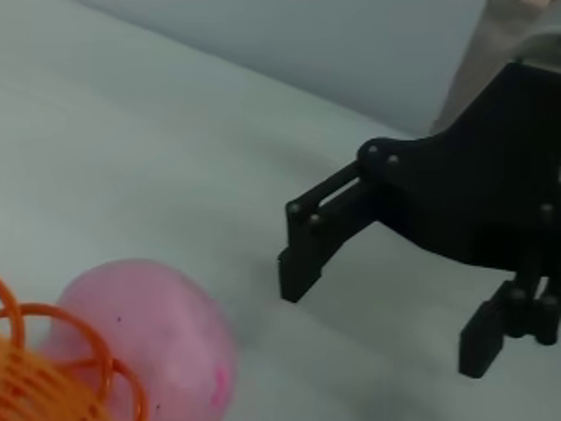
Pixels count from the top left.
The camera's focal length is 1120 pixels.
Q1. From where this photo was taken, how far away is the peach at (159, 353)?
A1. 30.8 cm

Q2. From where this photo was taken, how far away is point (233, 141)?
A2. 64.2 cm

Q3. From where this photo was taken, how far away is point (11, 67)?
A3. 63.2 cm

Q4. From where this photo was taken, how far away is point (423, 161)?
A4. 36.8 cm

